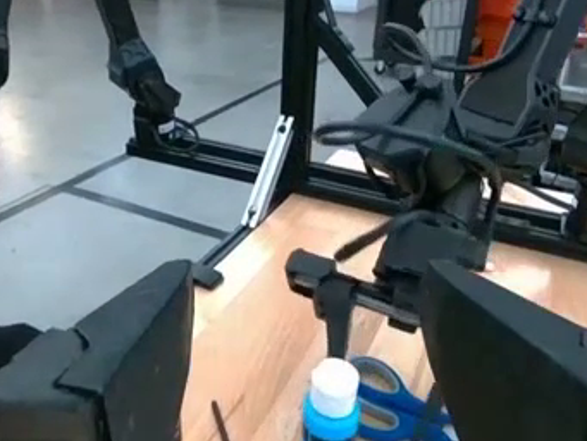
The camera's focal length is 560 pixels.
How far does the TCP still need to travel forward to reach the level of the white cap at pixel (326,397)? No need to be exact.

15 centimeters.

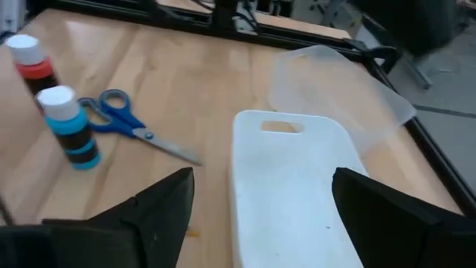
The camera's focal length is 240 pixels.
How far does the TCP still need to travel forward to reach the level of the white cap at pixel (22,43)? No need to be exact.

17 centimeters.

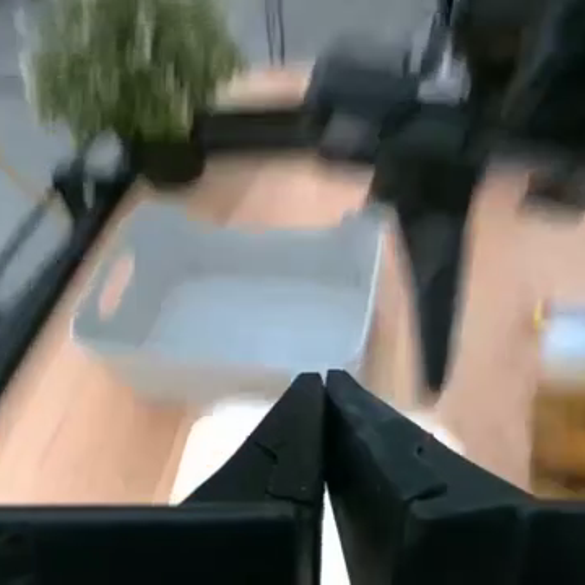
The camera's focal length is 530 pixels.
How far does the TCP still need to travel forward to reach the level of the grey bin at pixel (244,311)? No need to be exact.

30 centimeters.

